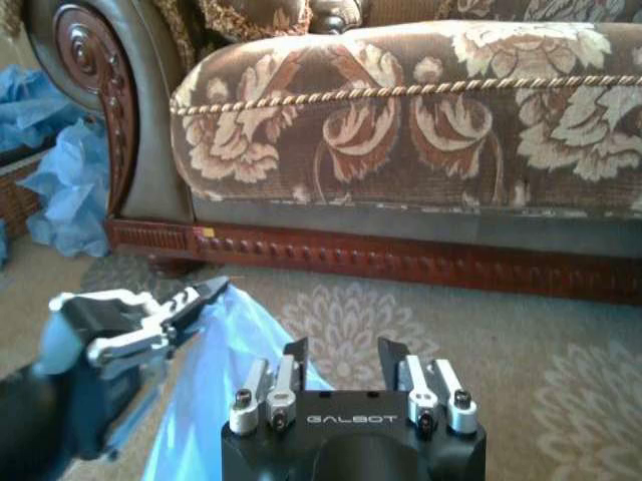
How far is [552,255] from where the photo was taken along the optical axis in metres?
0.690

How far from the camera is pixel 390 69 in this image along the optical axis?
553 millimetres

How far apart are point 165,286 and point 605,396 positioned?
1.061m

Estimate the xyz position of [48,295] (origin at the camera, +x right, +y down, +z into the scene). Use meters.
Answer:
(-0.774, 0.103, 0.907)

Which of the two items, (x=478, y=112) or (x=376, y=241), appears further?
(x=376, y=241)

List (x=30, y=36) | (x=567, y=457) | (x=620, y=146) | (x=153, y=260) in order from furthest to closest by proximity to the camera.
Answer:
1. (x=153, y=260)
2. (x=30, y=36)
3. (x=567, y=457)
4. (x=620, y=146)

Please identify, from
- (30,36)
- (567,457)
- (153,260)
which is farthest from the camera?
(153,260)

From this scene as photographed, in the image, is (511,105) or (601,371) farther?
(601,371)

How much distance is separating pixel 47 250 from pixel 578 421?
147.0cm

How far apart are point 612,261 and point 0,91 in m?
1.732

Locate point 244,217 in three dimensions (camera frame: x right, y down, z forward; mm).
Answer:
(-194, -52, 789)

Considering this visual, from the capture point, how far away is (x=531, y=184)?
0.546m

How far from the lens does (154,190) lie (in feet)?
2.581

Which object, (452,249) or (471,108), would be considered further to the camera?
(452,249)

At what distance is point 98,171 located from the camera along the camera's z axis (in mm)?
1005

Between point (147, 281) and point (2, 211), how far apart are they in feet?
1.795

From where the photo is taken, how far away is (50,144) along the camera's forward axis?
1.110 meters

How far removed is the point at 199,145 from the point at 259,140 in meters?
0.126

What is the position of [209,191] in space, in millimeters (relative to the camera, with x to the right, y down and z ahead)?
(-241, -86, 680)

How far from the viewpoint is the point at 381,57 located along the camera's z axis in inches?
22.14

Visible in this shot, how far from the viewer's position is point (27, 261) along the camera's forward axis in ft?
3.323

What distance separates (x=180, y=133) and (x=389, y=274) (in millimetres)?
503

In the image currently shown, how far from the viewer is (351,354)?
74.6cm
